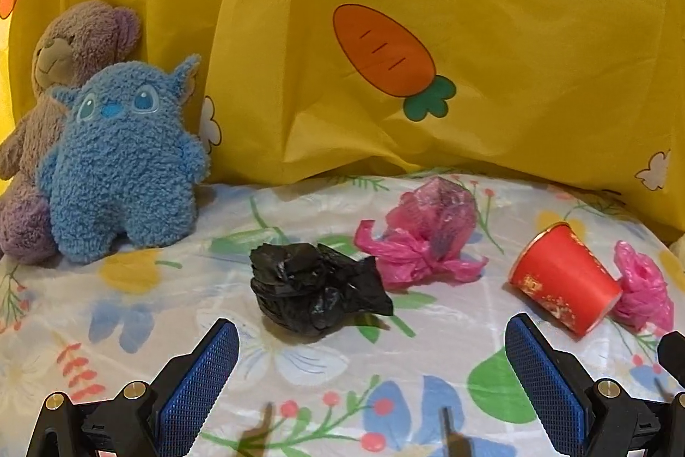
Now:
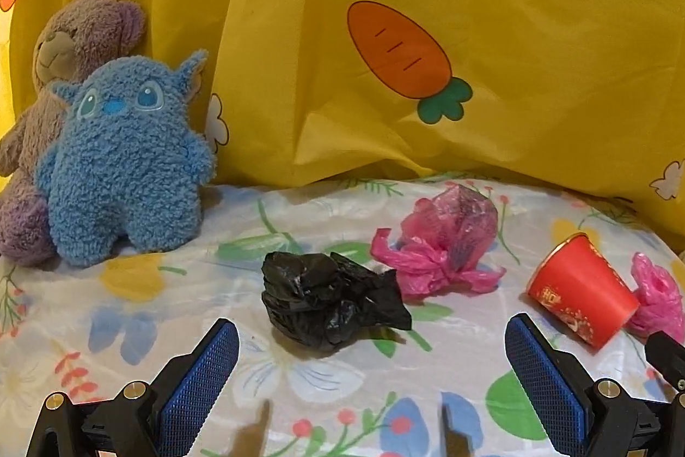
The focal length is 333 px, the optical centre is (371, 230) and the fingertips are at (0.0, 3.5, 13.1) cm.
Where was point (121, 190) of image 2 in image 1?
[120, 189]
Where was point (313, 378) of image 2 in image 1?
[300, 362]
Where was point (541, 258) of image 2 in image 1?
[523, 247]
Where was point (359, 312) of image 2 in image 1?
[342, 298]
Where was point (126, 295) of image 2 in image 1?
[124, 288]
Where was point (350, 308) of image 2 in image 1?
[334, 295]
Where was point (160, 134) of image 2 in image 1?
[156, 136]
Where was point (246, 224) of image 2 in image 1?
[239, 221]
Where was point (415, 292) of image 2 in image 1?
[398, 280]
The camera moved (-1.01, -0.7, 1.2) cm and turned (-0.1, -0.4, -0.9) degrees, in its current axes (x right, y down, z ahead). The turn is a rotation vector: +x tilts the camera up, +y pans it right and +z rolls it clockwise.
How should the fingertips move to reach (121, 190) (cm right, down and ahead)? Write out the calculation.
In image 1: (120, 189)
Lens distortion: too large to triangulate
Estimated depth ≈ 22.4 cm
Right of the camera ≈ -21.4 cm
Down from the camera ≈ -3.4 cm
Offset = (right, down, depth) - fingertips = (-21.4, -3.4, 22.4) - (0.0, 3.5, 13.1) = (-21.4, -6.9, 9.3) cm
Between the fingers? no
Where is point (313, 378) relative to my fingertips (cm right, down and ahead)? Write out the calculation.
In image 1: (300, 362)
Lens distortion: too large to triangulate
Estimated depth ≈ 19.0 cm
Right of the camera ≈ -3.6 cm
Down from the camera ≈ 9.2 cm
Offset = (right, down, depth) - fingertips = (-3.6, 9.2, 19.0) - (0.0, 3.5, 13.1) = (-3.6, 5.7, 5.9) cm
Between the fingers? no
